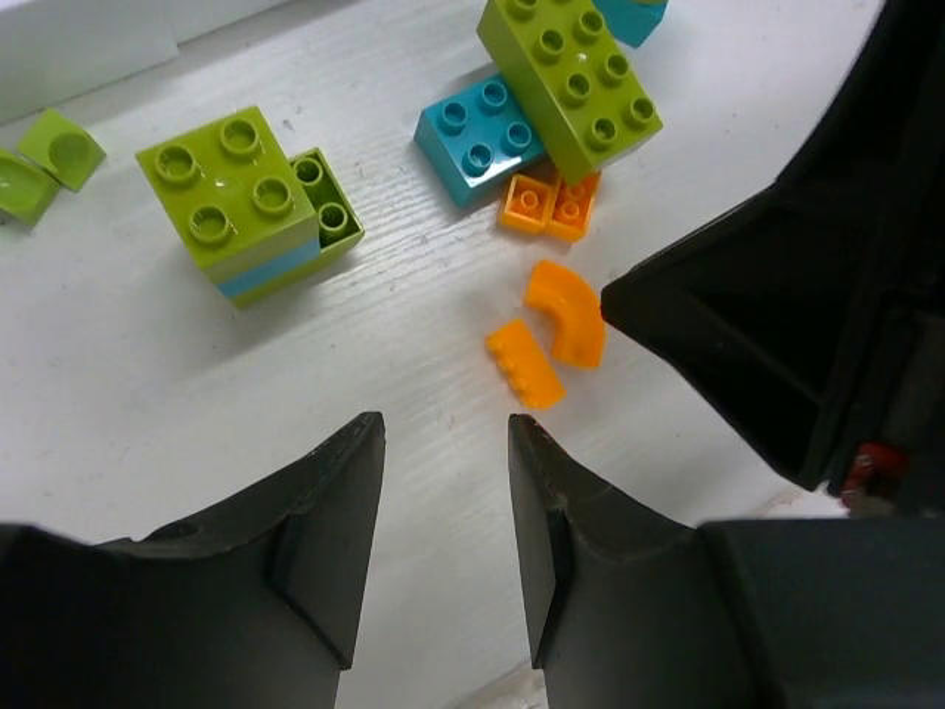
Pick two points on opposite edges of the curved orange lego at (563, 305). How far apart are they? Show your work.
Actual size: about 4.4 cm
Edges: (540, 261), (596, 367)
Size in the image = sqrt((596 - 540)^2 + (367 - 261)^2) = 120 px
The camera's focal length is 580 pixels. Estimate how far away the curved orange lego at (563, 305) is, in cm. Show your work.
Distance = focal length * actual size / size in the image = 580 * 4.4 / 120 = 21.3 cm
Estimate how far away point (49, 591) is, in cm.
3.7
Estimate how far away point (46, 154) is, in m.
0.169
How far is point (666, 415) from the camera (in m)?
0.225
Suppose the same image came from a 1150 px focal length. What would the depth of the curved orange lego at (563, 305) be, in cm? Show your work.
Distance = focal length * actual size / size in the image = 1150 * 4.4 / 120 = 42.2 cm
